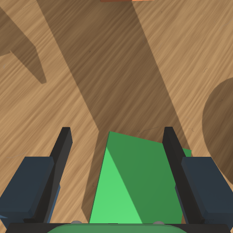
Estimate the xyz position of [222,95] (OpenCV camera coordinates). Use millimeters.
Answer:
(129, -26, 218)

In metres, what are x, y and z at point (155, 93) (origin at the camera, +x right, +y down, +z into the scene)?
(0.044, -0.026, 0.202)

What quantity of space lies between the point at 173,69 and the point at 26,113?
0.168 m

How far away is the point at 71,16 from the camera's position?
196 mm

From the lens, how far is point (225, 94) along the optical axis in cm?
21.9

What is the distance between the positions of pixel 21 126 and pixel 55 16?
122 mm

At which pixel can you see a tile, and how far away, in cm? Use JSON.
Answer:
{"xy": [135, 183], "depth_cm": 17.7}

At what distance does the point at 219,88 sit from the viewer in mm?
218

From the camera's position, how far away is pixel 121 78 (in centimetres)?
19.7

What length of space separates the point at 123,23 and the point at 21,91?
0.442 ft

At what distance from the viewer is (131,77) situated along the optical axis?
199 mm

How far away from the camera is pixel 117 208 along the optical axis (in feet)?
0.562

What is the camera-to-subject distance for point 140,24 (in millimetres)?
210

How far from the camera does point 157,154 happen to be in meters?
0.185

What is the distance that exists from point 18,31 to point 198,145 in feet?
0.754
